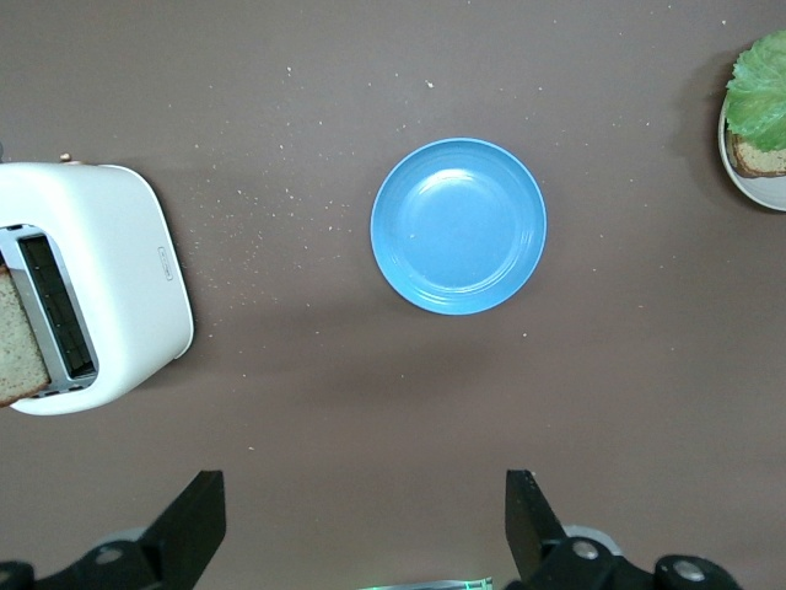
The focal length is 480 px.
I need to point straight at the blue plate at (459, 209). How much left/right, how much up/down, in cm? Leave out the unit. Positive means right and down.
[8.1, -13.2]
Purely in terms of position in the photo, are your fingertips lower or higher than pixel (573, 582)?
higher
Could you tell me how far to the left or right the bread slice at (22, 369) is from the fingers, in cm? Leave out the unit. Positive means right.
-30.7
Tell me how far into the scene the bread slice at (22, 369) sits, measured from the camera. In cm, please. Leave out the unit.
39.9
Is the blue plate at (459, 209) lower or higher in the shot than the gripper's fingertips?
higher
